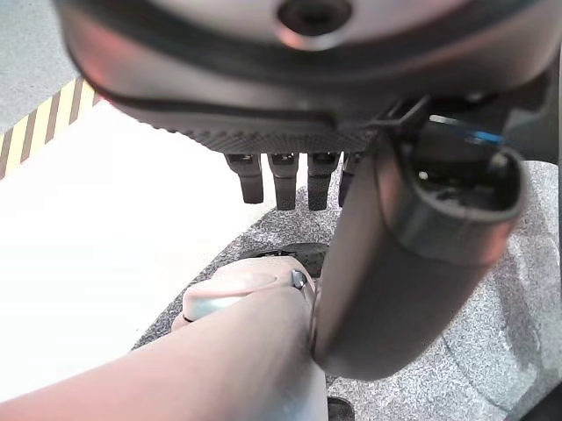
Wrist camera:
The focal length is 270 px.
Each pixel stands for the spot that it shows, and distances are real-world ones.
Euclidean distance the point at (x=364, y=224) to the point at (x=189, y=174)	0.524 m
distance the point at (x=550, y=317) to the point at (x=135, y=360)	0.751 m
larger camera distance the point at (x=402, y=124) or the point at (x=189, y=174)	the point at (x=189, y=174)
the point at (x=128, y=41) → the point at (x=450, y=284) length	0.102 m
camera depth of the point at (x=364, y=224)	0.079 m
